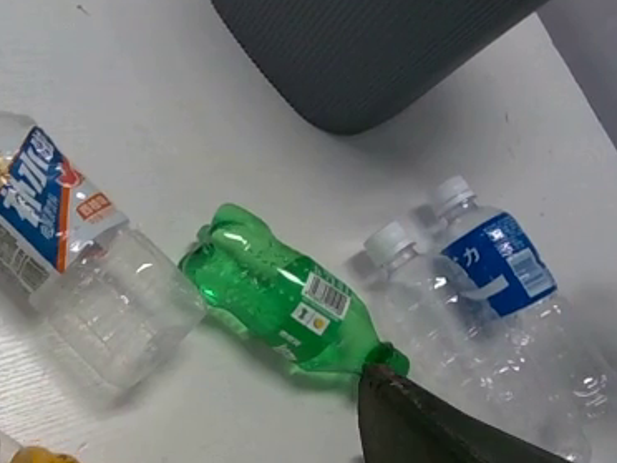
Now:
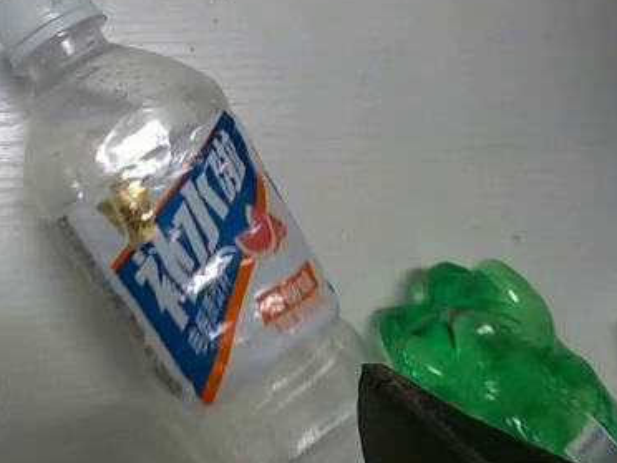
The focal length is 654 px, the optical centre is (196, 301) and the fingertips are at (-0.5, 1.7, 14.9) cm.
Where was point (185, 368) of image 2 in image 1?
[43, 252]
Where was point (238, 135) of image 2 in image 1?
[46, 135]
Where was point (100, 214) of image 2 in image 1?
out of view
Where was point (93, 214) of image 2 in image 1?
out of view
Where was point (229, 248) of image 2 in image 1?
[53, 183]
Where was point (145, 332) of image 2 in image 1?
[16, 239]
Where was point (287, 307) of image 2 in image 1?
[94, 211]
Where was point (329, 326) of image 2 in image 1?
[124, 224]
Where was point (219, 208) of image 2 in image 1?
[43, 165]
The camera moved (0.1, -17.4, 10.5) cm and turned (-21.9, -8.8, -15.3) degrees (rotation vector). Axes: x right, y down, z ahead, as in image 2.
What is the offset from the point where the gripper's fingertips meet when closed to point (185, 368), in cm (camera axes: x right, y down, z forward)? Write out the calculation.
Match in image 1: (43, 252)
Lens distortion: small
With the camera's turn undone = (43, 252) rotated by (21.9, 8.8, 15.3) degrees = (190, -44)
Disparity in y = -44 − 368 = -412 px
Pixels from centre = -44 − 301 = -345 px
Depth = (focal length × move down − pixels from centre × move ahead) ÷ disparity = (654 × (-17.4) − (-345) × 10.5) ÷ (-412) = (-11379.6 − (-3622.5)) ÷ (-412) = -7757.1 ÷ (-412) = 18.8 cm
Right of the camera = (x − centre x) × depth ÷ focal length = (185 − 196) × 18.8 ÷ 654 = -0.3 cm
Down from the camera = (y − centre y) × depth ÷ focal length = (368 − 301) × 18.8 ÷ 654 = 1.9 cm
Offset = (right, down, depth) − fingertips = (-0.3, 1.9, 18.8) − (-0.5, 1.7, 14.9) = (0.2, 0.2, 3.9) cm
Would closing now pinch that exact spot? no
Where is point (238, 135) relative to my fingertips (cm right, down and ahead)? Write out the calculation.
Match in image 1: (46, 135)
Lens distortion: small
With the camera's turn undone = (46, 135) rotated by (21.9, 8.8, 15.3) degrees = (224, -196)
Disparity in y = -196 − 135 = -331 px
Pixels from centre = -196 − 301 = -497 px
Depth = (focal length × move down − pixels from centre × move ahead) ÷ disparity = (654 × (-17.4) − (-497) × 10.5) ÷ (-331) = (-11379.6 − (-5218.5)) ÷ (-331) = -6161.1 ÷ (-331) = 18.6 cm
Right of the camera = (x − centre x) × depth ÷ focal length = (238 − 196) × 18.6 ÷ 654 = 1.2 cm
Down from the camera = (y − centre y) × depth ÷ focal length = (135 − 301) × 18.6 ÷ 654 = -4.7 cm
Offset = (right, down, depth) − fingertips = (1.2, -4.7, 18.6) − (-0.5, 1.7, 14.9) = (1.7, -6.4, 3.7) cm
Would closing now pinch that exact spot? no
